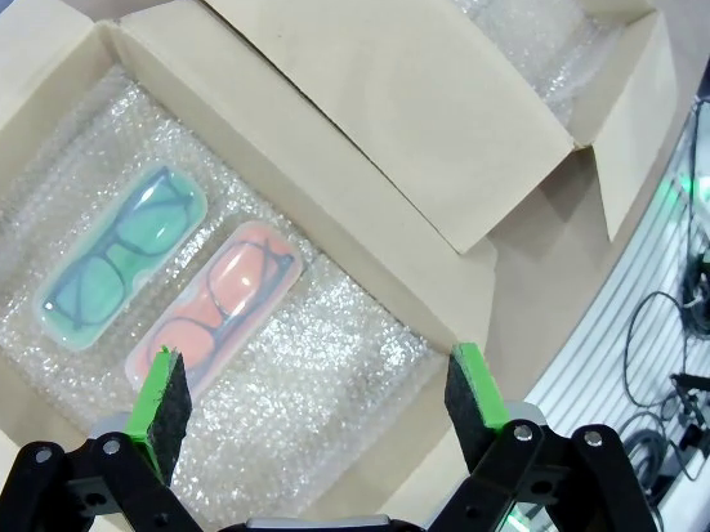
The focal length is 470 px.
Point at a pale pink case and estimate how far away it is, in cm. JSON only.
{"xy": [218, 307], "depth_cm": 35.7}
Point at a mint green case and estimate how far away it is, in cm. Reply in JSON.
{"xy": [124, 254], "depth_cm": 32.6}
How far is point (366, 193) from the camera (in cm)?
33.0
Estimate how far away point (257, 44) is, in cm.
33.9
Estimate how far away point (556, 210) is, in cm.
42.4
